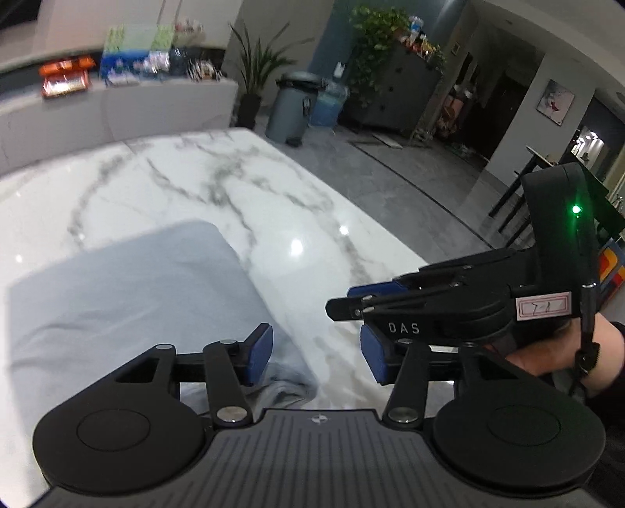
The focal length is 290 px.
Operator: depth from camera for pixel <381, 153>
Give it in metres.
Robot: 2.34 m
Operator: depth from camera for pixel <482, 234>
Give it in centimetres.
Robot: 190 cm
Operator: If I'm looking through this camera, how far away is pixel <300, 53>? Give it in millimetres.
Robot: 1813 mm
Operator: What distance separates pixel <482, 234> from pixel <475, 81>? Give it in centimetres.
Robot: 372 cm
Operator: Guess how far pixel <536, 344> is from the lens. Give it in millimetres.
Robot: 132 mm
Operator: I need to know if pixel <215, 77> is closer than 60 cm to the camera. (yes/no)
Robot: no
